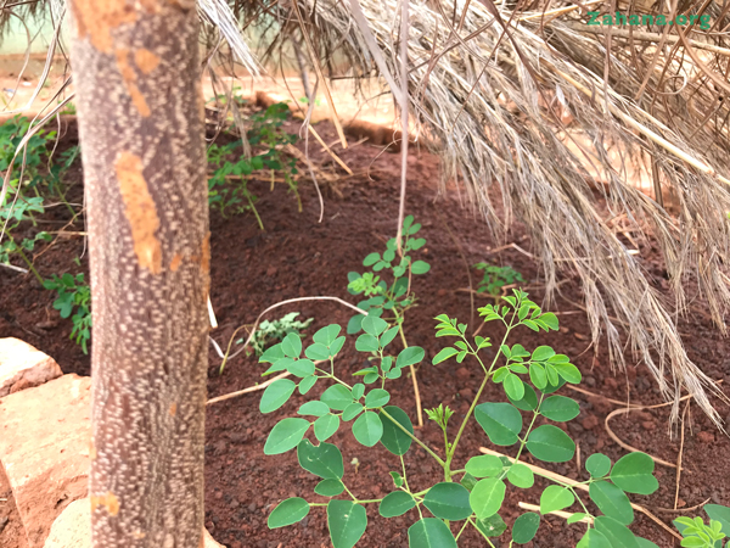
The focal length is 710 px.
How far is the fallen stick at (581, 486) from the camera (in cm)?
47.7
